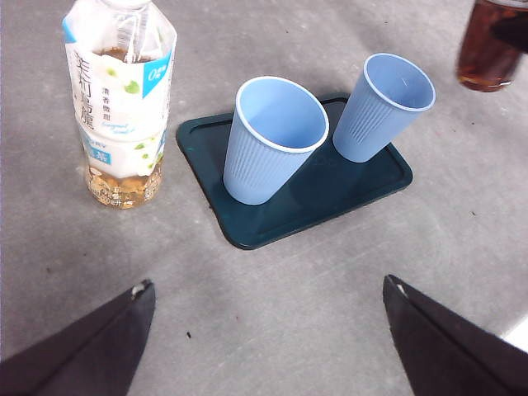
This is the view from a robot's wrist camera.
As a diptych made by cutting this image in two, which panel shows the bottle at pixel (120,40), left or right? Left.
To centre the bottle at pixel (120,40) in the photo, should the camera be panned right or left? Left.
